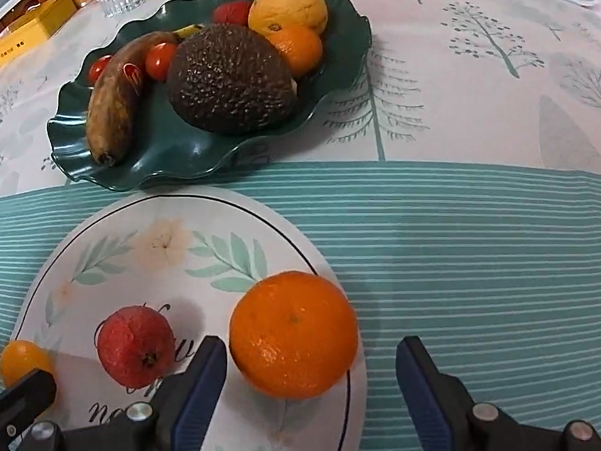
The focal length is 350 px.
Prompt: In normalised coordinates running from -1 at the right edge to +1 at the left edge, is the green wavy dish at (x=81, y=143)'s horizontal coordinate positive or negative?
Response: Positive

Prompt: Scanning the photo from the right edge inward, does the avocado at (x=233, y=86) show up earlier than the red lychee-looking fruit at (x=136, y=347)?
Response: Yes

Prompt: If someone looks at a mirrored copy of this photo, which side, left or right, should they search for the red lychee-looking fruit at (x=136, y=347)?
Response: Right

